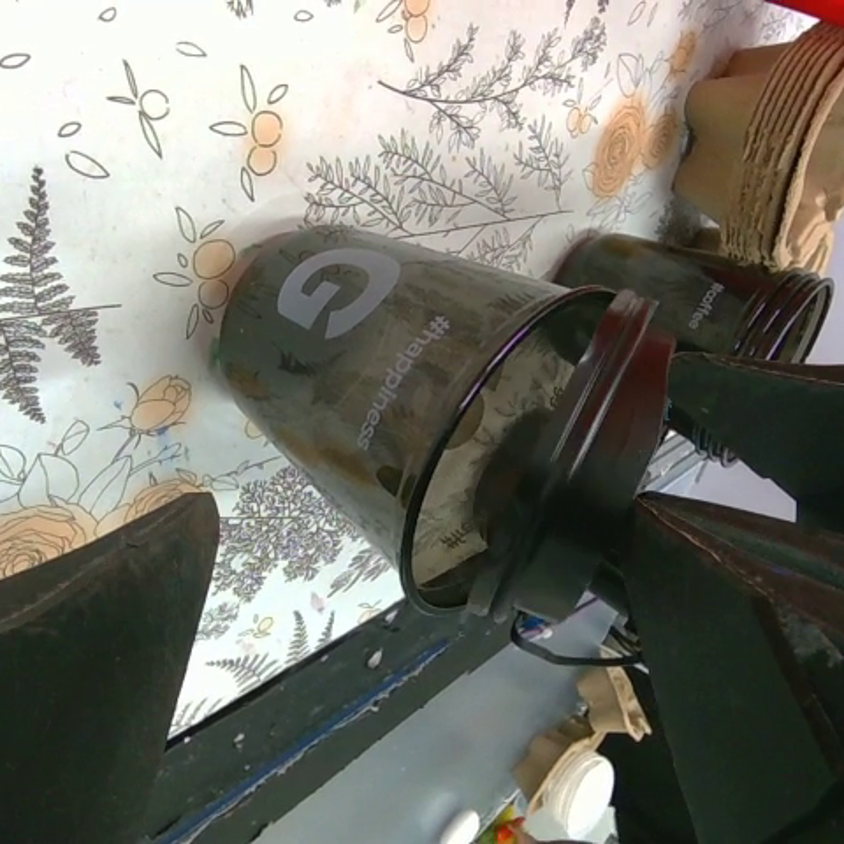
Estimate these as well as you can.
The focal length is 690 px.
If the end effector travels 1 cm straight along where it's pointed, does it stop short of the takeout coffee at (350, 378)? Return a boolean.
true
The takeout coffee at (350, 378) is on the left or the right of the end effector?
left
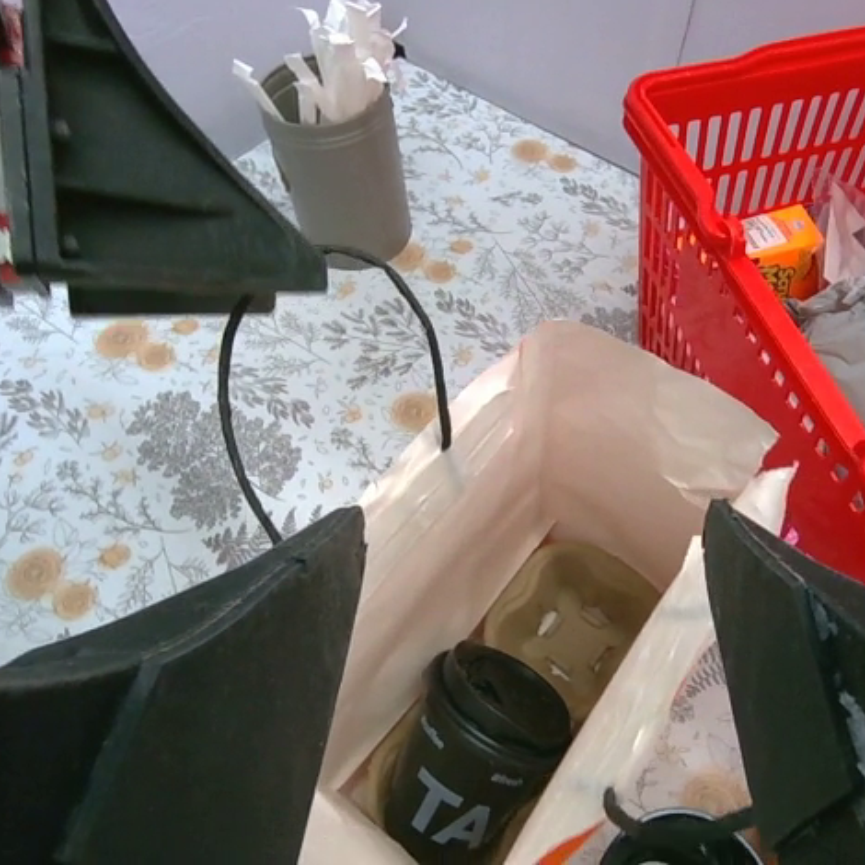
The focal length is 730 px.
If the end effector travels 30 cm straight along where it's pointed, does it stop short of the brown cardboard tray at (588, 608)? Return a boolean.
false
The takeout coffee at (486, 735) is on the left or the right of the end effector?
left
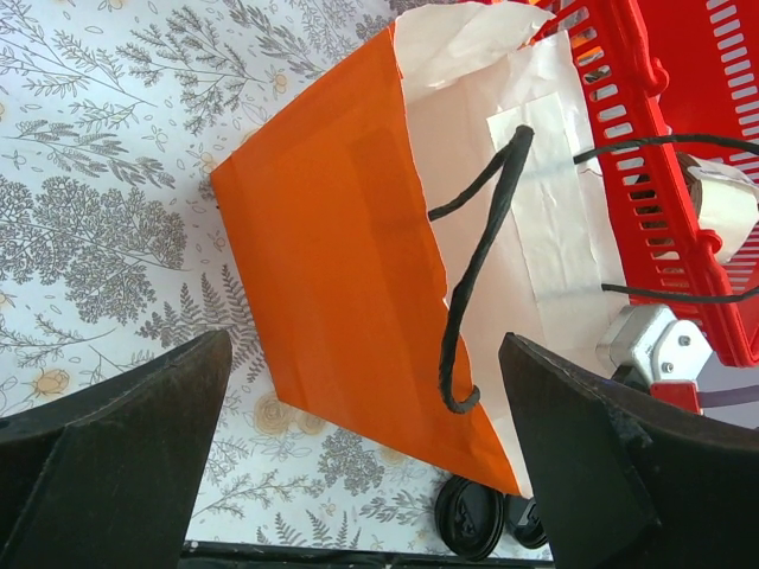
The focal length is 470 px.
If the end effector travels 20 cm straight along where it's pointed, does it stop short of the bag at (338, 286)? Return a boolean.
false
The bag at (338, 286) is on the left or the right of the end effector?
left
